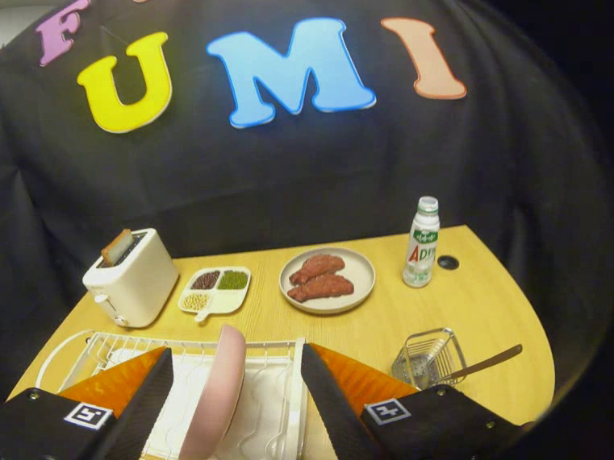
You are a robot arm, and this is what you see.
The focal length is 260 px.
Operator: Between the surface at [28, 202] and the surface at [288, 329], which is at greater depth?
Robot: the surface at [28, 202]
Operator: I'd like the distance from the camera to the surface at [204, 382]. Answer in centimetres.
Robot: 32.9 centimeters
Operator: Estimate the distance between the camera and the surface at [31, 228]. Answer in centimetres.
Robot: 56.9 centimeters
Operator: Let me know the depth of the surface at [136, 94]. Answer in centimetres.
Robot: 49.8 centimeters
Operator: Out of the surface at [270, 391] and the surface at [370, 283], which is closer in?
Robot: the surface at [270, 391]
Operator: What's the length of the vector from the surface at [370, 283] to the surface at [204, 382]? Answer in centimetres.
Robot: 36.8 centimeters
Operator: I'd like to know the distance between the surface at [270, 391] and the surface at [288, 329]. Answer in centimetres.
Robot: 14.4 centimeters
